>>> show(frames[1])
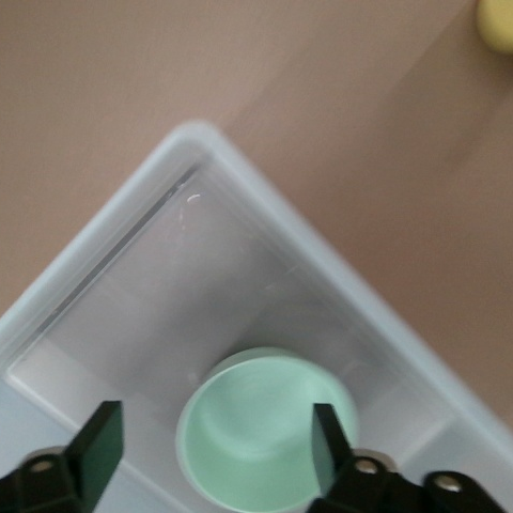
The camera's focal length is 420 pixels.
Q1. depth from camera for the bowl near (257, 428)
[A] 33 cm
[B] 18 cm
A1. [A]

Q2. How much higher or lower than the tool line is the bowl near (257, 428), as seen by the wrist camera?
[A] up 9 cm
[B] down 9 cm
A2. [B]

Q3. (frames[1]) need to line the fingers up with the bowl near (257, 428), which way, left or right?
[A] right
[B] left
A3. [A]

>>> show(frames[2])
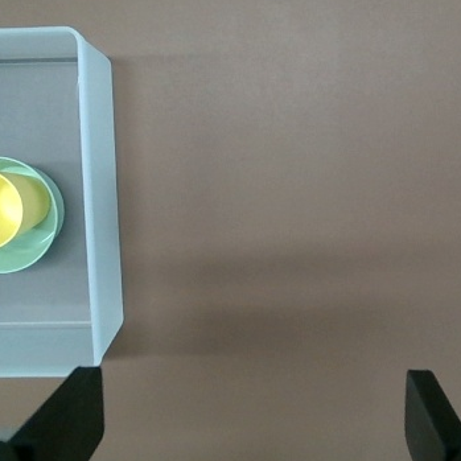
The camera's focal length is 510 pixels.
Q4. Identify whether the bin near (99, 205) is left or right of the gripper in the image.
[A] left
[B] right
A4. [A]

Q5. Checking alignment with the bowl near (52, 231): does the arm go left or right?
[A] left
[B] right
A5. [A]

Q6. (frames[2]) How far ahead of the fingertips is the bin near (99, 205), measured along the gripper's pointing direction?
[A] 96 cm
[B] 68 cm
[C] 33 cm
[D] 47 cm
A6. [C]

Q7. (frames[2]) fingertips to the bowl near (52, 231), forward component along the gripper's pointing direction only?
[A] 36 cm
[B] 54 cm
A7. [A]

